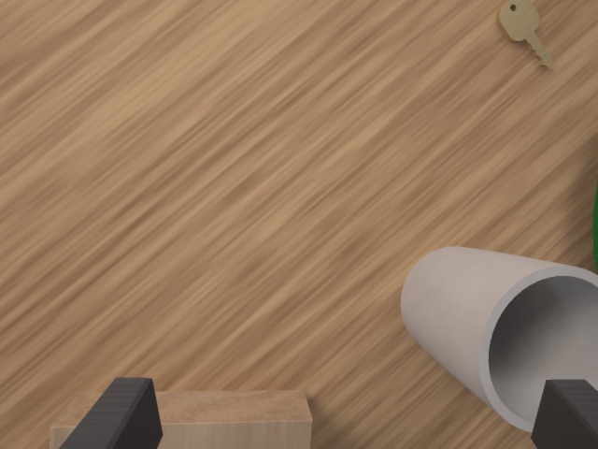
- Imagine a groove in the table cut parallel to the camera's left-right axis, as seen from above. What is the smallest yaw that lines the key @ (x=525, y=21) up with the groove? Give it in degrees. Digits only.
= 50
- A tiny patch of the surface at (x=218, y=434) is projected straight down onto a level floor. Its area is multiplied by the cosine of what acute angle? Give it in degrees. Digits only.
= 0
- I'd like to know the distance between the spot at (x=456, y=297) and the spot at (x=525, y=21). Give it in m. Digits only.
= 0.175
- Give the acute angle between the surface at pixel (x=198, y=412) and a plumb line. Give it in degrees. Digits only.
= 0
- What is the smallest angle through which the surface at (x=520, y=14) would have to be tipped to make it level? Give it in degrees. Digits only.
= 1
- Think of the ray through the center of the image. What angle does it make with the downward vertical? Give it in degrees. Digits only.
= 10
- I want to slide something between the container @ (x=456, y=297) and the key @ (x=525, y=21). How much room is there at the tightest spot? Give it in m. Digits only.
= 0.120
